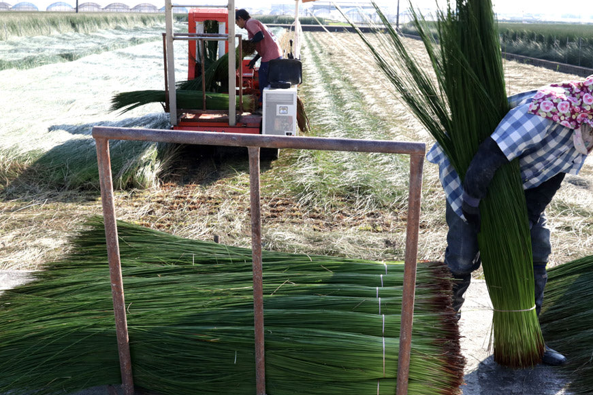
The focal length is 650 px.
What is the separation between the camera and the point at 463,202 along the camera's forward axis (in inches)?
105

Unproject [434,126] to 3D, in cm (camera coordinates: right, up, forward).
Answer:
(61, 31, 283)

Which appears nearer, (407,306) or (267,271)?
(407,306)

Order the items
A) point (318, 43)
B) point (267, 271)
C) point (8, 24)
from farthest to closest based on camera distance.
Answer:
point (318, 43), point (8, 24), point (267, 271)

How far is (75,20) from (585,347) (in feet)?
111

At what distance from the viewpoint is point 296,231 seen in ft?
16.3

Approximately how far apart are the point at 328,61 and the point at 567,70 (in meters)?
7.31

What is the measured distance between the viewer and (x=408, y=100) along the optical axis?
9.35 feet

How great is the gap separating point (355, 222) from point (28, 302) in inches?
119

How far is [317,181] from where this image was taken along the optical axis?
610 cm

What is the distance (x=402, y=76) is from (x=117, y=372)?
5.75 feet

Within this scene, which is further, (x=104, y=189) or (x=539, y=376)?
(x=539, y=376)

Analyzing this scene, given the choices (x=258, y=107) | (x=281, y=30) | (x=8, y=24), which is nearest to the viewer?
(x=258, y=107)

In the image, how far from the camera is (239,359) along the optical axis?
2254 mm

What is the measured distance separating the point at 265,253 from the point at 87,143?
4604 mm

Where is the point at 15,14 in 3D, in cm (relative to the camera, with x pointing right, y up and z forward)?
(-1827, 1194, 4206)

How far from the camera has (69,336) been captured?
7.86ft

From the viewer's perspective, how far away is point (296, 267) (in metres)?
2.66

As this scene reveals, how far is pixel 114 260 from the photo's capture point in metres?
2.24

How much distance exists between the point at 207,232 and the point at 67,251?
186 centimetres

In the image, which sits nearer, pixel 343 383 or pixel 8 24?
pixel 343 383

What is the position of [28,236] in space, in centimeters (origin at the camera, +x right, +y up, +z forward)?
(-200, -29, 488)

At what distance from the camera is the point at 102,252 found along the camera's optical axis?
3.00m
